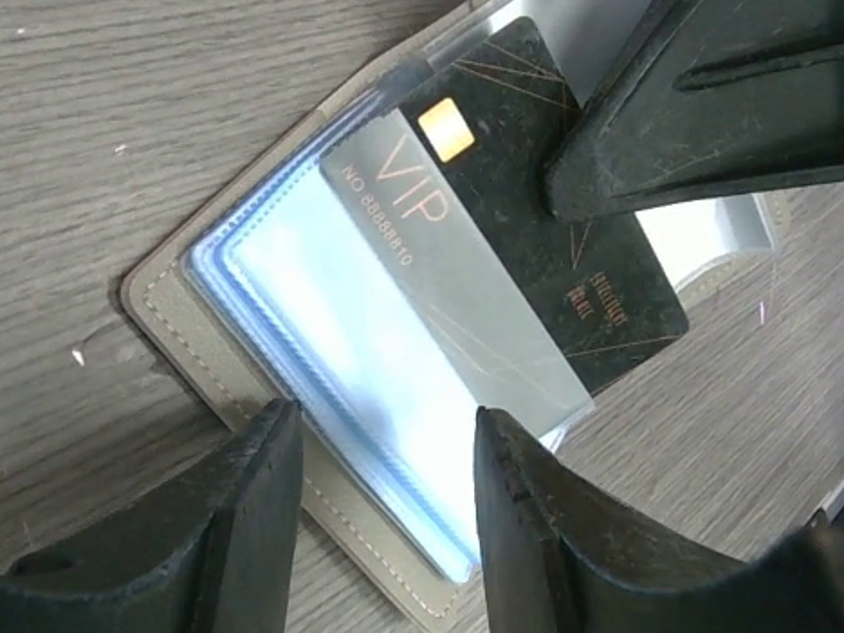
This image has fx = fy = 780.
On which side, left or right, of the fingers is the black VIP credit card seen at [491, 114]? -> Right
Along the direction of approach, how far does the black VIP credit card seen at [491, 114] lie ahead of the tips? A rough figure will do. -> 0.06 meters
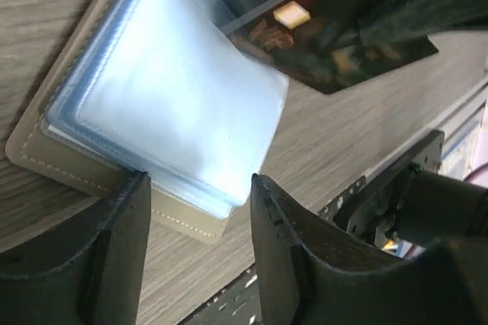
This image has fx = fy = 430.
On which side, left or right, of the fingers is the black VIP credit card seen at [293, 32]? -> Right
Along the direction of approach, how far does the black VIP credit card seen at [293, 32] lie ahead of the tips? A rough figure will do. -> 0.04 meters
